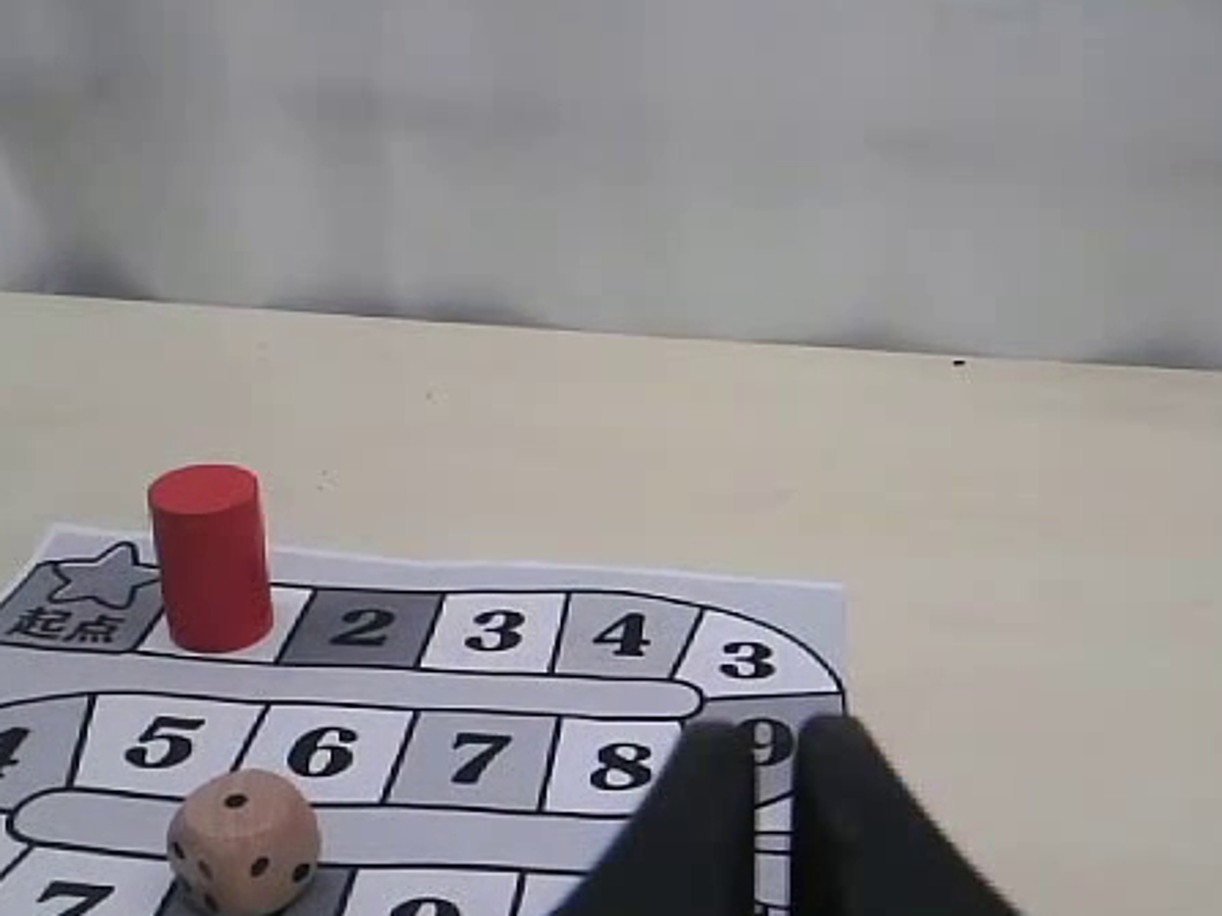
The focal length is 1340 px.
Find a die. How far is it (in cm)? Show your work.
Pixel: (244, 843)
Endpoints: (207, 782), (283, 908)
Apparent size = √((283 - 207)² + (908 - 782)²) = 147 px
Actual size ≈ 3.9 cm
Depth = focal length × actual size / apparent size = 1340 × 3.9 / 147 = 35.6 cm
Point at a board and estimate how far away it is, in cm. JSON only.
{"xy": [496, 632], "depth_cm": 47.7}
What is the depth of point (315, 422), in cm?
60.3
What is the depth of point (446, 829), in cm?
39.4
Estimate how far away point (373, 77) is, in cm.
64.6
